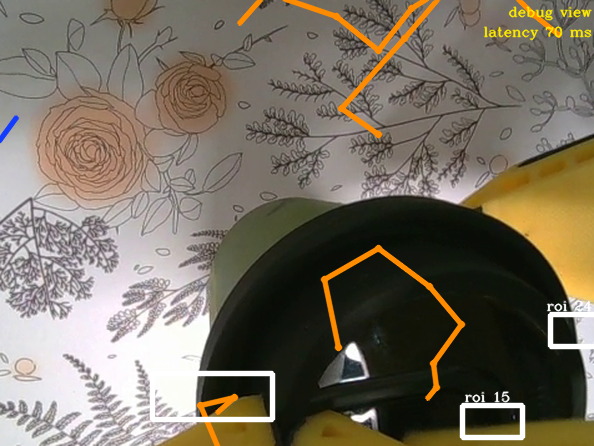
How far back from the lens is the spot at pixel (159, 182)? Somewhere near 18.8 centimetres.
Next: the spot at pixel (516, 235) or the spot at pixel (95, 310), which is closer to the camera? The spot at pixel (516, 235) is nearer.
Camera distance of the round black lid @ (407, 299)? The depth is 8.4 centimetres.
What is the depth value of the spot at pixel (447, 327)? It's 9.2 centimetres away.
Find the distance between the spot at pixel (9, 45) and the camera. The spot at pixel (9, 45) sits about 16.6 centimetres away.
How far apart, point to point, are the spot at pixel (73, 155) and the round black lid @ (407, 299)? About 14.3 centimetres, straight-line.
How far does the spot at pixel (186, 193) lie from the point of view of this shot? Around 19.1 centimetres.
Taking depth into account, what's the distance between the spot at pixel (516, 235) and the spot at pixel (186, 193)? Around 12.6 centimetres.
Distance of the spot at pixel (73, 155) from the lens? About 17.7 centimetres from the camera.
